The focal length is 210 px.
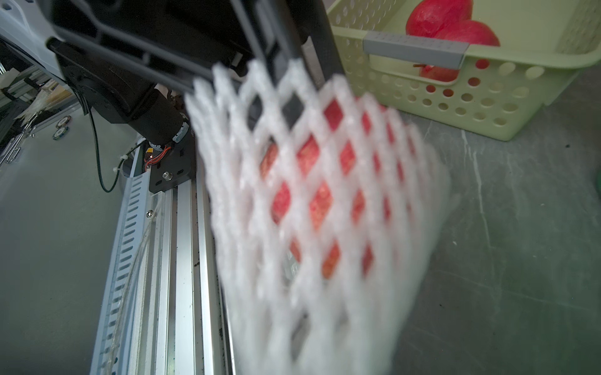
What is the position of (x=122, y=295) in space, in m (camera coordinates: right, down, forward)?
(-0.186, 0.114, 0.228)

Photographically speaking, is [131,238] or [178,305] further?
[131,238]

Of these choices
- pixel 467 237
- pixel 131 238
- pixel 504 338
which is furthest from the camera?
pixel 131 238

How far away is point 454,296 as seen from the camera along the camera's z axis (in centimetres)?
15.2

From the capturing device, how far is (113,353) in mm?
203

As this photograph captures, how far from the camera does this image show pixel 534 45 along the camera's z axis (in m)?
0.22

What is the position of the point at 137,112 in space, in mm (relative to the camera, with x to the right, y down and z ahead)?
(-206, -87, 278)

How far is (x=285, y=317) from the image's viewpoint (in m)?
0.06

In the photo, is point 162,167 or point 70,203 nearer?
point 162,167

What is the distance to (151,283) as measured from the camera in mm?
236

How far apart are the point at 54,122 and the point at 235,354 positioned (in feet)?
2.44

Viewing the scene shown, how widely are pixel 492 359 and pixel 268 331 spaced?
0.531ft

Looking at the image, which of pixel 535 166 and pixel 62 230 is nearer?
pixel 535 166

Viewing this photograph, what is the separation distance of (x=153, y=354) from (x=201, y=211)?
137mm

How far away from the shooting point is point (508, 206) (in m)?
0.17

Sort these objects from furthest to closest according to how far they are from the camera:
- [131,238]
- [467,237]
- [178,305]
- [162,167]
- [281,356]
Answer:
[162,167] > [131,238] > [178,305] > [467,237] > [281,356]

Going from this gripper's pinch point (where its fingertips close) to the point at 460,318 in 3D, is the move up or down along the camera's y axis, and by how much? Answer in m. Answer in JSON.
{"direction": "down", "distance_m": 0.037}

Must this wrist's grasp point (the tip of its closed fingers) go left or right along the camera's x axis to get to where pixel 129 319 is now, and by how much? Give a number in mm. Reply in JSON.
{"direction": "left", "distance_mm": 174}

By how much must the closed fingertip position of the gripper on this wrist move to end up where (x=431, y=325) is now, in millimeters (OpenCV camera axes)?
(96, 43, 53)

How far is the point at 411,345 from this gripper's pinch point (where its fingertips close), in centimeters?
11.1

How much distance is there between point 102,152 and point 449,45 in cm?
54.2

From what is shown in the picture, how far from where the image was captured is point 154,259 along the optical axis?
24.6 centimetres

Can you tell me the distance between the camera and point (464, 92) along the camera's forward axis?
0.18 metres

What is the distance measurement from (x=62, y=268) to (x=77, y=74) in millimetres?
244

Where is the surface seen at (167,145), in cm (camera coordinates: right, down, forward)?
(-19.6, -5.5, 32.7)

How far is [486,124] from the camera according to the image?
18.6 cm

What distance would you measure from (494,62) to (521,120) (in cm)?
5.7
